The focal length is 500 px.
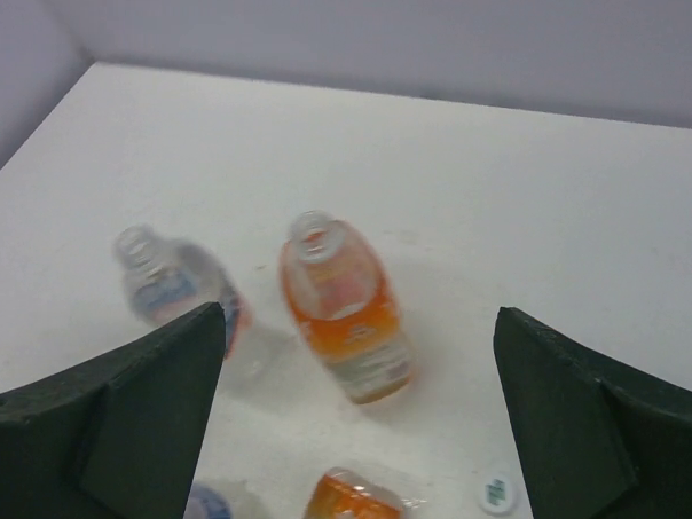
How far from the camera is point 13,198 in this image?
26.90 inches

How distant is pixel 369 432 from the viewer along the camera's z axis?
42.3cm

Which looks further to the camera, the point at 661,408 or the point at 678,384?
the point at 678,384

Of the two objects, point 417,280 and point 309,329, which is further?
point 417,280

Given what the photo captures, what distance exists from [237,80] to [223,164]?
0.165 m

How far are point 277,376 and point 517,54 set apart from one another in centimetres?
42.0

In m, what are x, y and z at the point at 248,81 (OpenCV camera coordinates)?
(-0.140, -0.256, 0.718)

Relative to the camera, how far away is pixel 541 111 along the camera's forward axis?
0.579 meters

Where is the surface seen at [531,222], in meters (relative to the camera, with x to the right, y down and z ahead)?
(0.190, -0.038, 0.499)

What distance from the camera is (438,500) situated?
0.384 meters

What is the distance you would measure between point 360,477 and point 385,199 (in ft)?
0.941

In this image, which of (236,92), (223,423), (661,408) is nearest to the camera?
(661,408)

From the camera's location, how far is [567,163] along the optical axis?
1.736ft

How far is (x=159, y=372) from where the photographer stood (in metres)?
0.105

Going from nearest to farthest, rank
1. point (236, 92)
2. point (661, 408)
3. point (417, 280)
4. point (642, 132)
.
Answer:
point (661, 408), point (417, 280), point (642, 132), point (236, 92)

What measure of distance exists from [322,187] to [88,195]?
31.6 centimetres

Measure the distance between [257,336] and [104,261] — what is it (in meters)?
0.228

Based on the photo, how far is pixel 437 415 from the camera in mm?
419

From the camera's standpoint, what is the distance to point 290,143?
63.3 cm

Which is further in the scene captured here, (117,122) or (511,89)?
(117,122)

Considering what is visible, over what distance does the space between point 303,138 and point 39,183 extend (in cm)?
36.9

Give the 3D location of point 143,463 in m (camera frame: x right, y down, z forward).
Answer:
(-0.039, 0.039, 0.098)

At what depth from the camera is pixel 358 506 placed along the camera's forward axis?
341mm
